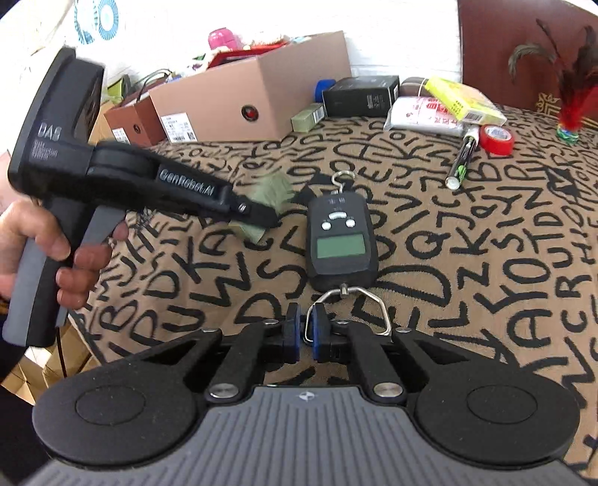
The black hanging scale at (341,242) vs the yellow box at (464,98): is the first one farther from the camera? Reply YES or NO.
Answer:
NO.
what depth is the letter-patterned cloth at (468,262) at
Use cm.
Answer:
About 17.7 centimeters.
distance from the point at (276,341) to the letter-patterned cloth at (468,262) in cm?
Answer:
About 15.4 centimeters.
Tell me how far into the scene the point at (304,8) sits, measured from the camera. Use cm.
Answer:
About 43.4 centimeters.
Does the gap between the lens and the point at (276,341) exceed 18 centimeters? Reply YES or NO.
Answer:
NO.
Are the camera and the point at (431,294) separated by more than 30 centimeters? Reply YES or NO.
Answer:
NO.
